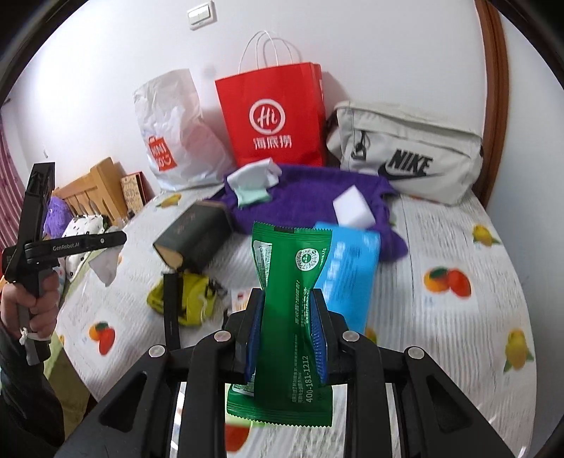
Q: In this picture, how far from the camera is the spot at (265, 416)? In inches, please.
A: 2.9
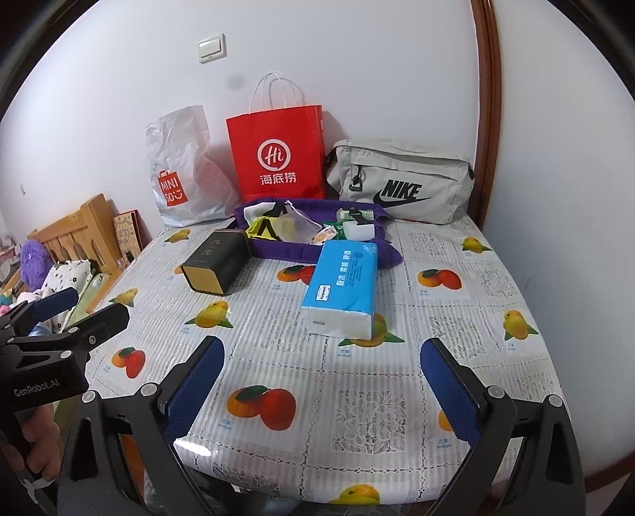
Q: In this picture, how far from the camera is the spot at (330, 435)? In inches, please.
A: 8.5
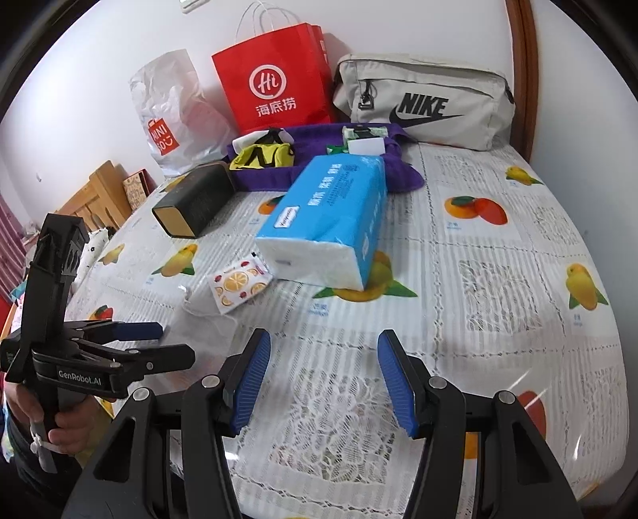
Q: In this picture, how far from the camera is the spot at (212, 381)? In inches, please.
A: 2.9
